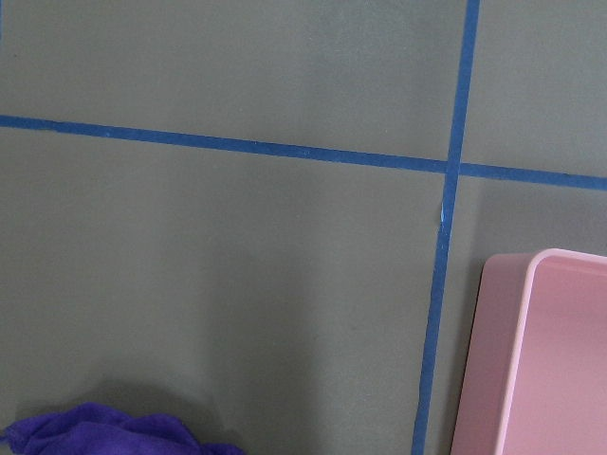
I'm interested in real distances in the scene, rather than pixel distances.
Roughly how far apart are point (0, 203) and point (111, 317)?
5.48 inches

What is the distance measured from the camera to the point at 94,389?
1.228 feet

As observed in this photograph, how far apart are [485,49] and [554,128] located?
8.3cm

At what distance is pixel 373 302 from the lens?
35.6cm

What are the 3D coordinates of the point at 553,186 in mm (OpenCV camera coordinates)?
(196, -31, 345)

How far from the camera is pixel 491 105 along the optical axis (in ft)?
1.141

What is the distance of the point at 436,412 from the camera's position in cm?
35.3

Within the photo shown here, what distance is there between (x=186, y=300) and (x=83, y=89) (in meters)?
0.200

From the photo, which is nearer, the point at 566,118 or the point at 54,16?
the point at 566,118

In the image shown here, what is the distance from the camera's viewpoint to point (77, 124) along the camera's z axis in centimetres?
37.2

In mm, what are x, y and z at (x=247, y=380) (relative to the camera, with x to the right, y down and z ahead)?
(-48, 128, 364)

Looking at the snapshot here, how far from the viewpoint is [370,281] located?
35.6cm

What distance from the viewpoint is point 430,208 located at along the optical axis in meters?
0.352

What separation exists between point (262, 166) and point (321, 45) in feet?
0.360

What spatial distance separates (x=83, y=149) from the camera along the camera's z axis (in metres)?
0.373

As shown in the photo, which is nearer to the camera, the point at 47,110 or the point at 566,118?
the point at 566,118

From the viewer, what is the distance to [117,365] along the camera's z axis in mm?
372

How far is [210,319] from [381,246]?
0.507 feet

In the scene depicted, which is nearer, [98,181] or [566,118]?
[566,118]

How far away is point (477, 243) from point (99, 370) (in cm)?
33.2

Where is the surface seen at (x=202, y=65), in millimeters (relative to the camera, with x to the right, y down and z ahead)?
(-85, -133, 365)
